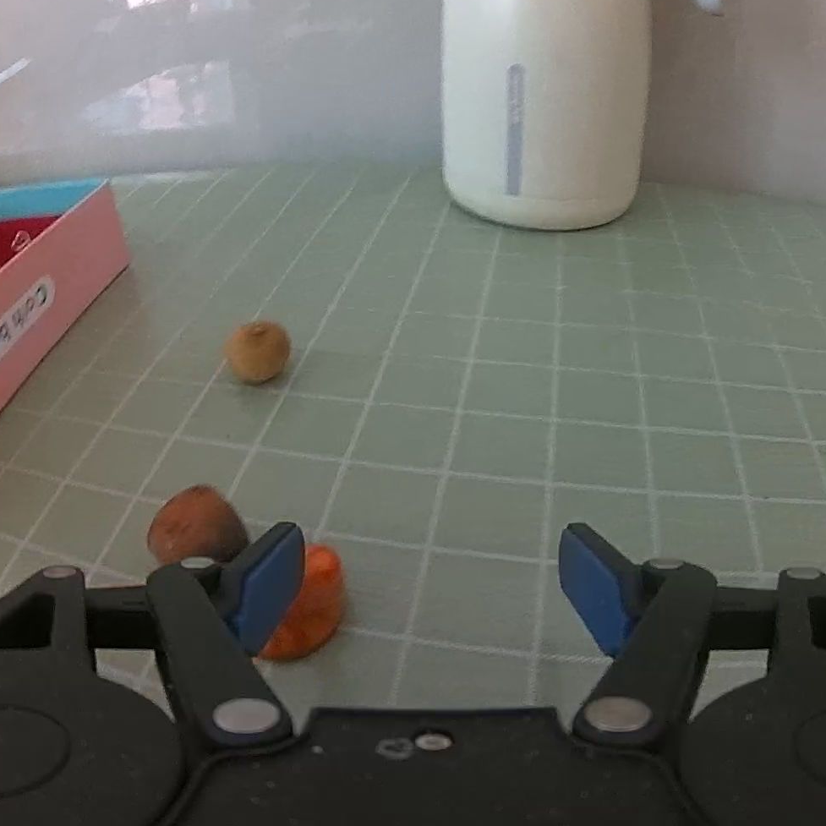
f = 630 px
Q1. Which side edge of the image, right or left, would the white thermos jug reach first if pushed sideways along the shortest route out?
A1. right

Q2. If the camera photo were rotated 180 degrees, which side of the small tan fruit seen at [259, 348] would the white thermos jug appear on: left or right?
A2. left

